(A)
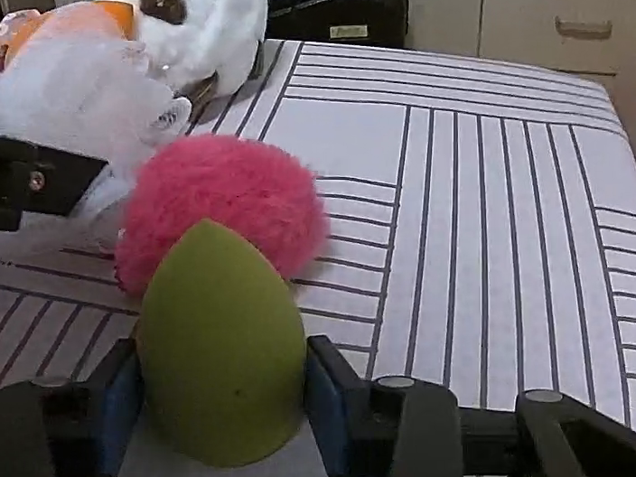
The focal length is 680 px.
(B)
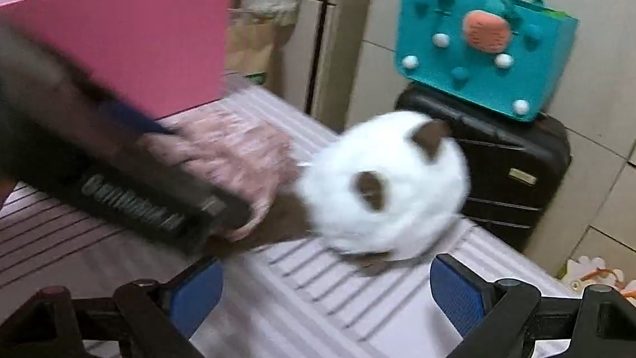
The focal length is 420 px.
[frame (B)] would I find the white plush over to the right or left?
Right.
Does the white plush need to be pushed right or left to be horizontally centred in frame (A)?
Right.
